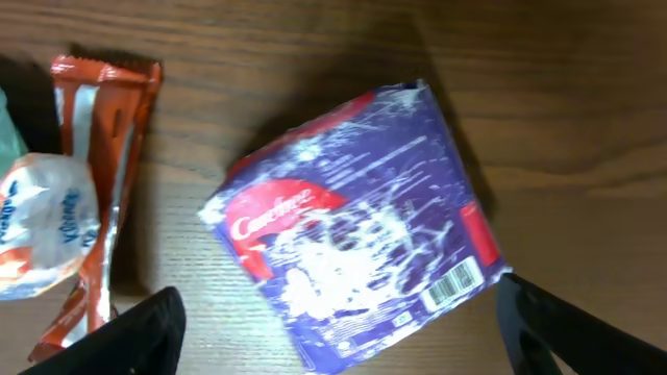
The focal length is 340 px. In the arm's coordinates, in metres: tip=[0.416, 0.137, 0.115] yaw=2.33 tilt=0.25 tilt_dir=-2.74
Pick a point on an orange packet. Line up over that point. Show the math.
Orange packet: at (105, 93)
Spot straight below the gripper: (318, 235)
Gap right in the image ≈ -0.107 m
Gap up in the image ≈ 0.066 m
Image right, in the arm's axes = (cos(yaw), sin(yaw)) = (cos(2.33), sin(2.33)) = (-0.688, 0.725)
Image up, in the arm's axes = (-sin(yaw), cos(yaw)) = (-0.725, -0.688)
Move = gap right · image right + gap up · image up = -0.107 · (-0.688, 0.725) + 0.066 · (-0.725, -0.688) = (0.026, -0.123) m
Target = tip + move = (0.416, 0.137) + (0.026, -0.123) = (0.442, 0.014) m
Distance to move = √(0.026² + (-0.123)²) = 0.126 m
Lined up to begin with (within 0.02 m)? 0.126 ≥ 0.02, so no
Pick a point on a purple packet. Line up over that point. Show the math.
Purple packet: at (344, 214)
Spot straight below the gripper: (318, 235)
Gap right in the image ≈ 0.012 m
Gap up in the image ≈ 0.010 m
Image right, in the arm's axes = (cos(yaw), sin(yaw)) = (cos(2.33), sin(2.33)) = (-0.688, 0.725)
Image up, in the arm's axes = (-sin(yaw), cos(yaw)) = (-0.725, -0.688)
Move = gap right · image right + gap up · image up = 0.012 · (-0.688, 0.725) + 0.010 · (-0.725, -0.688) = (-0.016, 0.002) m
Target = tip + move = (0.416, 0.137) + (-0.016, 0.002) = (0.400, 0.139) m
Distance to move = √((-0.016)² + 0.002²) = 0.016 m
Lined up to begin with (within 0.02 m)? 0.016 < 0.02, so yes
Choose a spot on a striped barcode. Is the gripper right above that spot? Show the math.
Striped barcode: at (464, 277)
Spot straight below the gripper: (318, 235)
Gap right in the image ≈ 0.073 m
Gap up in the image ≈ -0.025 m
Image right, in the arm's axes = (cos(yaw), sin(yaw)) = (cos(2.33), sin(2.33)) = (-0.688, 0.725)
Image up, in the arm's axes = (-sin(yaw), cos(yaw)) = (-0.725, -0.688)
Move = gap right · image right + gap up · image up = 0.073 · (-0.688, 0.725) + (-0.025) · (-0.725, -0.688) = (-0.032, 0.070) m
Target = tip + move = (0.416, 0.137) + (-0.032, 0.070) = (0.384, 0.207) m
Distance to move = √((-0.032)² + 0.070²) = 0.077 m
Lined up (within 0.02 m)? 0.077 ≥ 0.02, so no
